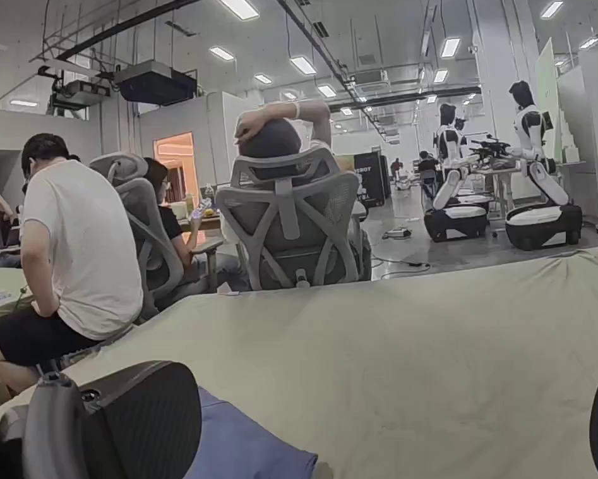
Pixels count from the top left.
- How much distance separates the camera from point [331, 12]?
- 22.1 ft.
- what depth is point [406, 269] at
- 10.0 ft.
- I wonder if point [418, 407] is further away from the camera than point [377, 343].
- Nope.
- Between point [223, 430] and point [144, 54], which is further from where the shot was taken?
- Point [144, 54].
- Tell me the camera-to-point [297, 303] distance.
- 4.1 ft.
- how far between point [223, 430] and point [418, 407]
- 1.1 ft.
